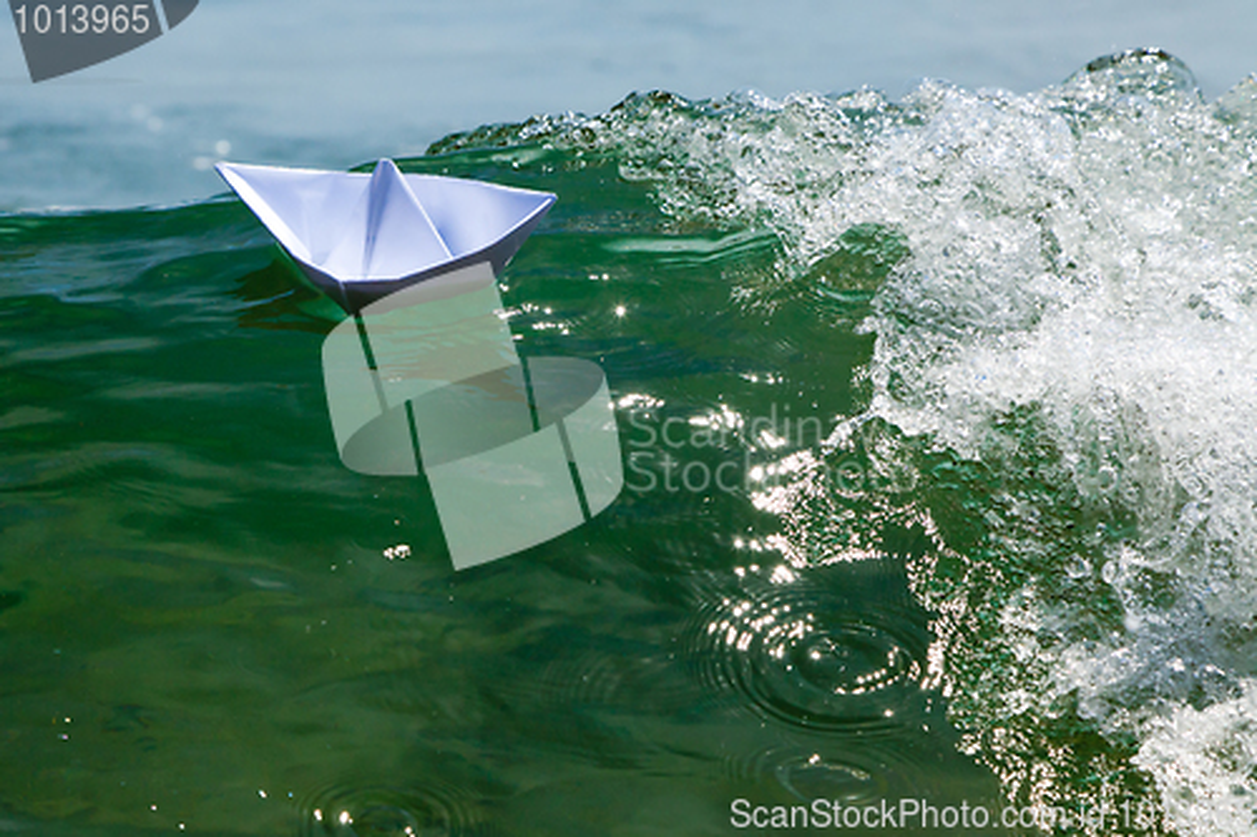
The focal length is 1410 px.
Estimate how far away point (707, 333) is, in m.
0.853
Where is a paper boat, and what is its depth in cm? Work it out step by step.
Position in the image: (385, 224)
Edges: (242, 199), (531, 232)
Apparent size = sqrt((531 - 242)^2 + (232 - 199)^2) = 291 px
Real size: about 17.5 cm
Distance from the camera = focal length * real size / apparent size = 1410 * 17.5 / 291 = 84.8 cm
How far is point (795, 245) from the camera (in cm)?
95.0
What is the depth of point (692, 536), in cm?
67.4
